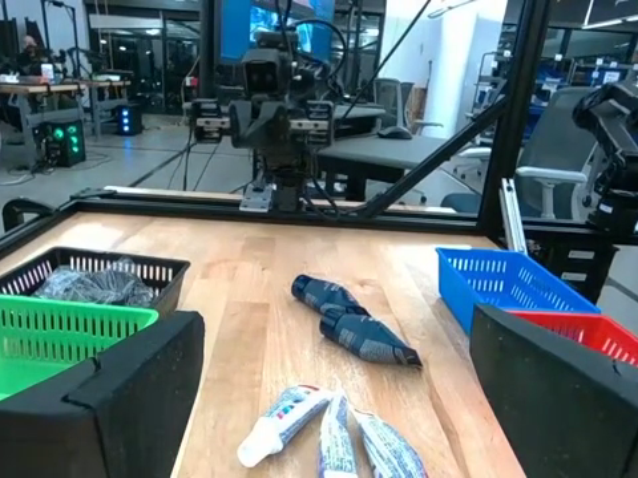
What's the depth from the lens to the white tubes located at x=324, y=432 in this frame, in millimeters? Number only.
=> 282
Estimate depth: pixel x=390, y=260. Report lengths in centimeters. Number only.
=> 62.3
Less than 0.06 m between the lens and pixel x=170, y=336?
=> No
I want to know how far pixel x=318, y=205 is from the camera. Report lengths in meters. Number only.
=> 0.789
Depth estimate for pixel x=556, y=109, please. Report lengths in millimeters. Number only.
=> 1925
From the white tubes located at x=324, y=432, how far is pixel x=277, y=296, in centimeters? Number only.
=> 22.8
